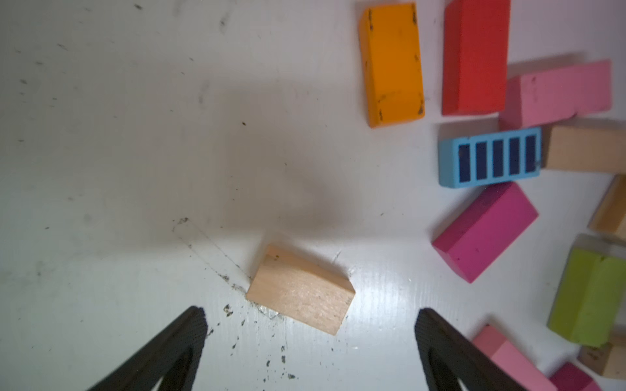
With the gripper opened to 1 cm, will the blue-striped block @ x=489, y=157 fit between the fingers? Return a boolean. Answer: False
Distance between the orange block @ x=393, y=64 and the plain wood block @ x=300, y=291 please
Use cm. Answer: ~12.9 cm
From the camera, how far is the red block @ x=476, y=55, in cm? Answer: ~12.2 cm
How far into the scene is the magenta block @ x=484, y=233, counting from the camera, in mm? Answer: ~134 mm
